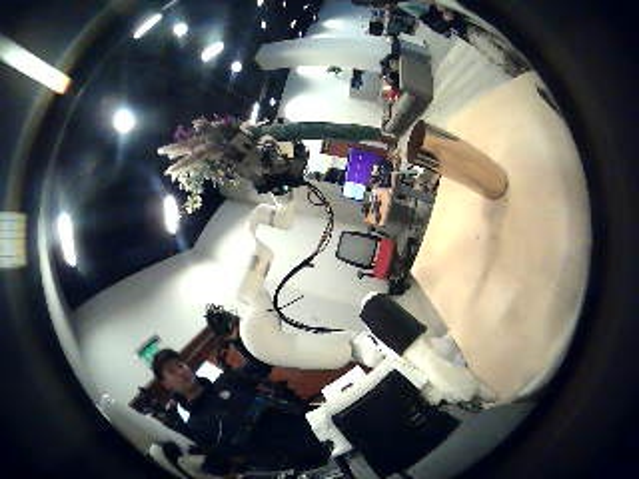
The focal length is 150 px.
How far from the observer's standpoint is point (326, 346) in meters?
0.279

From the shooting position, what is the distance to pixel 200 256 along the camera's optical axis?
6.477ft

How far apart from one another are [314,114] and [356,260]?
3.828m

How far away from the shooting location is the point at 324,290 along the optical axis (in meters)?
2.015

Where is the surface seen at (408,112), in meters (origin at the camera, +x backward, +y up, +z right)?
(-2.061, 2.376, 1.801)

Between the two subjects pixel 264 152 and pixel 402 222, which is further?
pixel 402 222

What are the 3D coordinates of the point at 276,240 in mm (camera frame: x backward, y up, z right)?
(-2372, -77, -617)

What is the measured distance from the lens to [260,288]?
38.9 cm

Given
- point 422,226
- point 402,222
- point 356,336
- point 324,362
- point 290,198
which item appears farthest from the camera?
point 402,222

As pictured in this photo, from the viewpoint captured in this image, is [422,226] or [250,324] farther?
[422,226]

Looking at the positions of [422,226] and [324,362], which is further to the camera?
[422,226]

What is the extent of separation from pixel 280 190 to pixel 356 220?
2.234 meters

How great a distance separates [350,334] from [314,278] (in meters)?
1.754

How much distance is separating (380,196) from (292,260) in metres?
1.469

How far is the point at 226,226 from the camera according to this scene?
2.388m

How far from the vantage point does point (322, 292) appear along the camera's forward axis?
1.996 meters

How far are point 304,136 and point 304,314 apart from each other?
6.268 feet

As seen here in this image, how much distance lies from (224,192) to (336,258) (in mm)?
2450

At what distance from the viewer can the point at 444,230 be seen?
0.467 metres

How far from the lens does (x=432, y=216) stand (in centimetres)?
56.5

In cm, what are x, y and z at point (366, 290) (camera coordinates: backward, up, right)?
(-207.4, -80.4, 75.4)

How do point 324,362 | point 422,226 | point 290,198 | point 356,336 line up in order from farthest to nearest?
point 422,226 → point 290,198 → point 356,336 → point 324,362

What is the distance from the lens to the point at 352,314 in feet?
6.030
